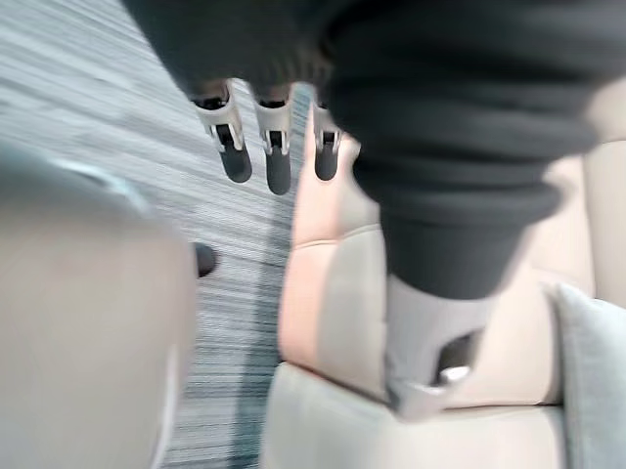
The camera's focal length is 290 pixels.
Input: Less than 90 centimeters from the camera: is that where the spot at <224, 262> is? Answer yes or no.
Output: yes
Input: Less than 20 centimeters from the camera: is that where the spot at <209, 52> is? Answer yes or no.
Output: yes
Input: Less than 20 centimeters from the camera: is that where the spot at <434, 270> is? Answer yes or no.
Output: yes
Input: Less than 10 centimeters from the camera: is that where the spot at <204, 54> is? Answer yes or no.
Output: yes
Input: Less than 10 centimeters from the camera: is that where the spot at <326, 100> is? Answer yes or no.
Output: yes
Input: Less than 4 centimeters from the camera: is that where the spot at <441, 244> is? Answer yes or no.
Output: no
